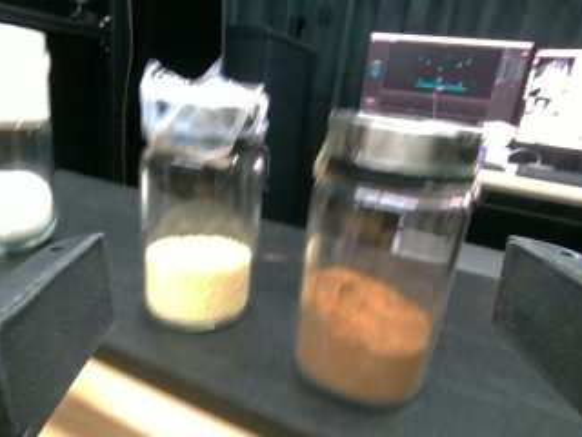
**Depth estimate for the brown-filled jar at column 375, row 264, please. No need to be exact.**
Around 14 centimeters.

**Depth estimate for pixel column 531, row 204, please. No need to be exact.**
Around 166 centimeters.

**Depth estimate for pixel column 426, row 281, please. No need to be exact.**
Around 14 centimeters.

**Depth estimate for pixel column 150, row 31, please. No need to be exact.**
Around 138 centimeters.

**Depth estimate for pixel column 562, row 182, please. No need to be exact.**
Around 138 centimeters.

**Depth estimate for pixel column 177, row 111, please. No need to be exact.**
Around 15 centimeters.

